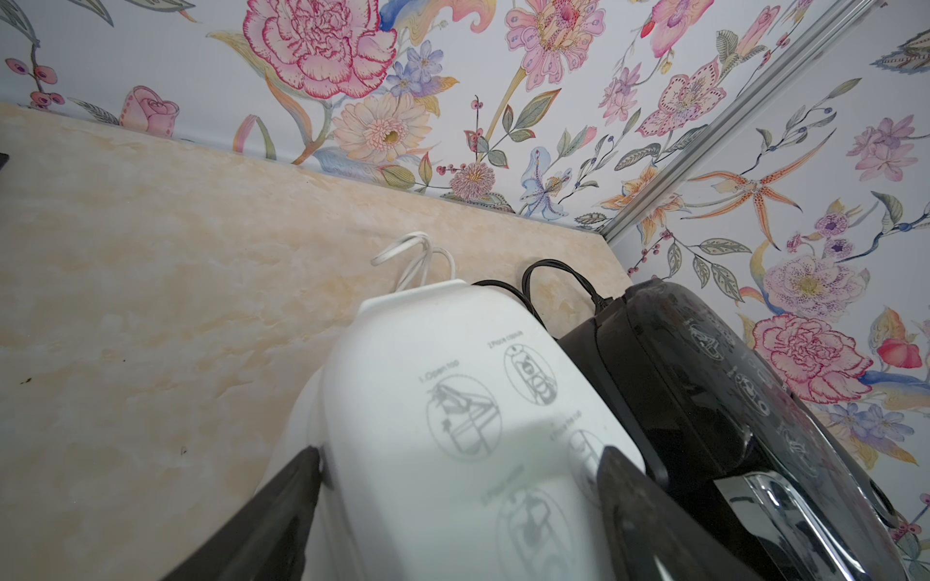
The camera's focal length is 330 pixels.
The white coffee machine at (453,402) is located 2 cm from the end effector's fingertips.
